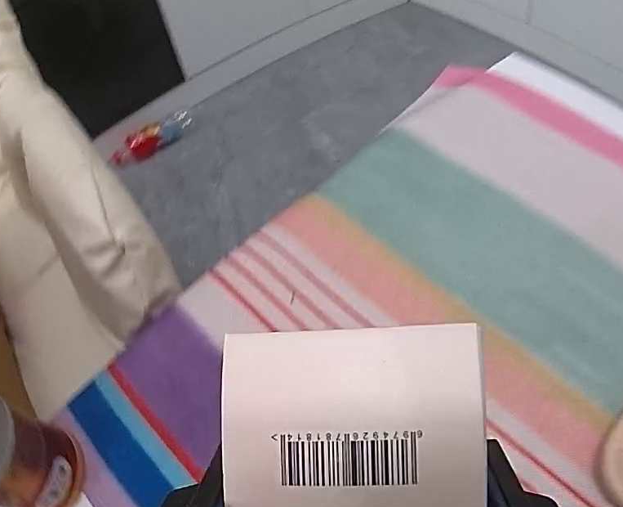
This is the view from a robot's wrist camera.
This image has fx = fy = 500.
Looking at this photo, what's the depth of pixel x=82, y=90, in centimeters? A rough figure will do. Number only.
101
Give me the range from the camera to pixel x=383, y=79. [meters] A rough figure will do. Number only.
1.16
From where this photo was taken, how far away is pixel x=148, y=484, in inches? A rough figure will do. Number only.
9
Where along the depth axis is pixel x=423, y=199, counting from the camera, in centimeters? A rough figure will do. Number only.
31
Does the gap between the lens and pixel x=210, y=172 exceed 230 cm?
No.
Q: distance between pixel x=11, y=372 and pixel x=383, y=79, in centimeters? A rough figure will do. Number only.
106
